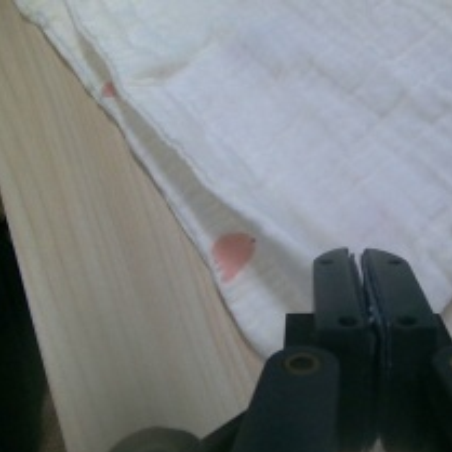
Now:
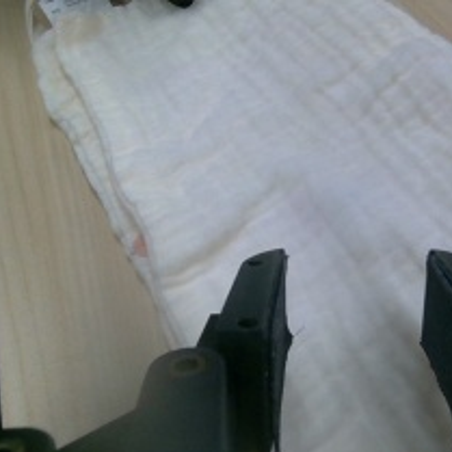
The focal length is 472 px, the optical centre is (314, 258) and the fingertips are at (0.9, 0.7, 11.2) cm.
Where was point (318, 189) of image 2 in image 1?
[244, 30]
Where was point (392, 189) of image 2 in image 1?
[300, 24]
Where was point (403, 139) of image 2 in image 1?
out of view
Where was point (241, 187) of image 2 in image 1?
[184, 38]
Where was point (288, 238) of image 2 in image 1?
[223, 70]
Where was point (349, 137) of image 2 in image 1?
out of view
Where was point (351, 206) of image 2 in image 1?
[269, 38]
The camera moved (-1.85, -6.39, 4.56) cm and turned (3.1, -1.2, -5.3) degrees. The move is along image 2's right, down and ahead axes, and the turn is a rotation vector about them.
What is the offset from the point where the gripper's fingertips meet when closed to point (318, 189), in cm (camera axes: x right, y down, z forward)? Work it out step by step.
In image 1: (244, 30)
Lens distortion: small
With the camera's turn undone = (244, 30) rotated by (-3.1, 1.2, 5.3) degrees = (275, 56)
Disparity in y = 56 - 189 = -133 px
Pixels from centre = 56 - 258 = -202 px
Depth = (focal length * move down - pixels from centre * move ahead) / disparity = (472 * (-6.39) - (-202) * 4.56) / (-133) = (-3016.08 - (-921.12)) / (-133) = -2094.96 / (-133) = 15.8 cm
Right of the camera = (x - centre x) * depth / focal length = (318 - 314) * 15.8 / 472 = 0.1 cm
Down from the camera = (y - centre y) * depth / focal length = (189 - 258) * 15.8 / 472 = -2.3 cm
Offset = (right, down, depth) - fingertips = (0.1, -2.3, 15.8) - (0.9, 0.7, 11.2) = (-0.8, -3.0, 4.6) cm
Between the fingers? no
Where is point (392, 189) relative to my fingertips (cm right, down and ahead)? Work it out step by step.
In image 1: (300, 24)
Lens distortion: small
With the camera's turn undone = (300, 24) rotated by (-3.1, 1.2, 5.3) degrees = (330, 55)
Disparity in y = 55 - 189 = -134 px
Pixels from centre = 55 - 258 = -203 px
Depth = (focal length * move down - pixels from centre * move ahead) / disparity = (472 * (-6.39) - (-203) * 4.56) / (-134) = (-3016.08 - (-925.68)) / (-134) = -2090.4 / (-134) = 15.6 cm
Right of the camera = (x - centre x) * depth / focal length = (392 - 314) * 15.6 / 472 = 2.6 cm
Down from the camera = (y - centre y) * depth / focal length = (189 - 258) * 15.6 / 472 = -2.3 cm
Offset = (right, down, depth) - fingertips = (2.6, -2.3, 15.6) - (0.9, 0.7, 11.2) = (1.7, -3.0, 4.4) cm
Between the fingers? no
